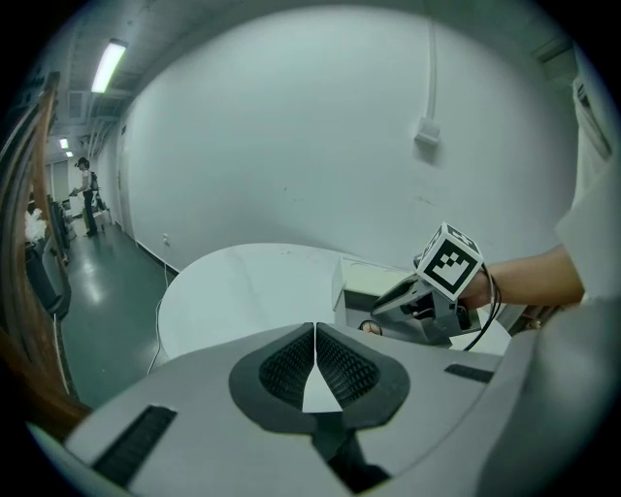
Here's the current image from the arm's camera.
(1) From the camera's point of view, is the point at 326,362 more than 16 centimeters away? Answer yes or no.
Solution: No.
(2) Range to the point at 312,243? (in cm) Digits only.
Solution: 67.3
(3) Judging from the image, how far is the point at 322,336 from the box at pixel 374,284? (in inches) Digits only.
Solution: 10.6
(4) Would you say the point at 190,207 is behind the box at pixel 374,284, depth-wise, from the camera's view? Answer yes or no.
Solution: Yes.
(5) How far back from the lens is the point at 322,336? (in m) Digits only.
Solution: 0.091
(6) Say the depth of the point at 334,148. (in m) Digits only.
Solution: 0.495
